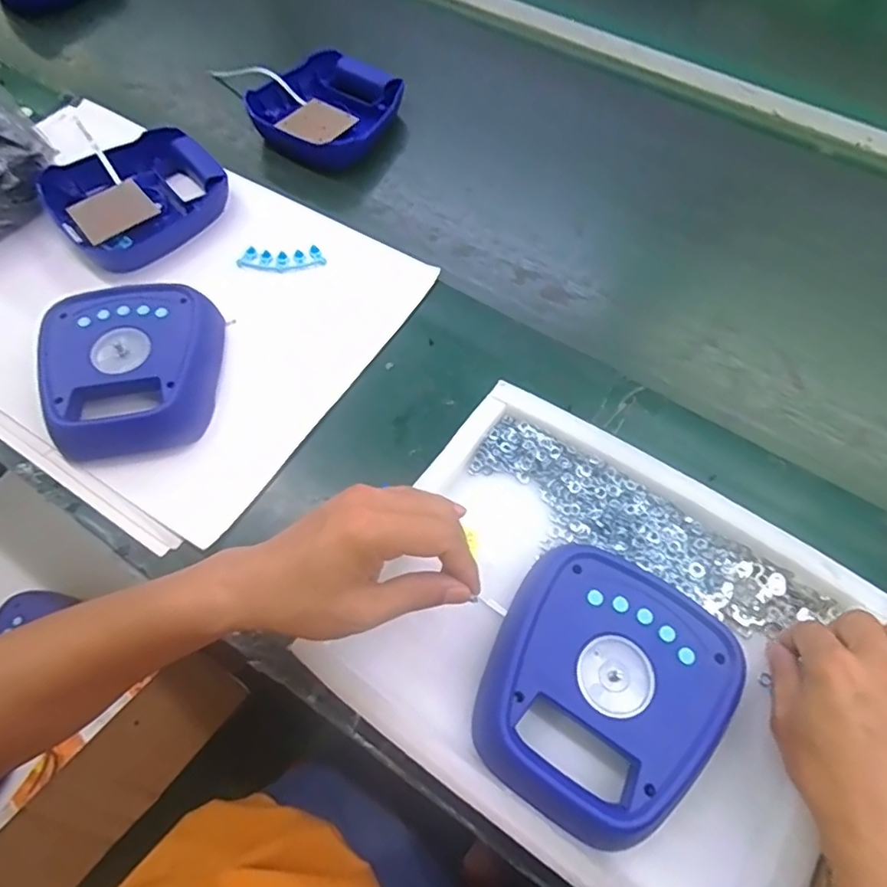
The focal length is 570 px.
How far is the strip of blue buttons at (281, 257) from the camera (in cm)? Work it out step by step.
Edge pixels: (236, 261), (326, 259)
Actual span ~ 9.8 cm
Span in pixels = sqrt((326 - 236)**2 + (261 - 259)**2) = 90 px
Depth = focal length * actual span / span in pixels = 570 * 9.8 / 90 = 62.1 cm
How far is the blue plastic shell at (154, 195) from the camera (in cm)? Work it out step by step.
Edge pixels: (60, 229), (224, 169)
Actual span ~ 19.9 cm
Span in pixels = sqrt((224 - 60)**2 + (229 - 169)**2) = 175 px
Depth = focal length * actual span / span in pixels = 570 * 19.9 / 175 = 64.8 cm
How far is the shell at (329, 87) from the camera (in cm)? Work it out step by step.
Edge pixels: (246, 91), (374, 146)
Actual span ~ 18.1 cm
Span in pixels = sqrt((374 - 246)**2 + (146 - 91)**2) = 139 px
Depth = focal length * actual span / span in pixels = 570 * 18.1 / 139 = 74.2 cm
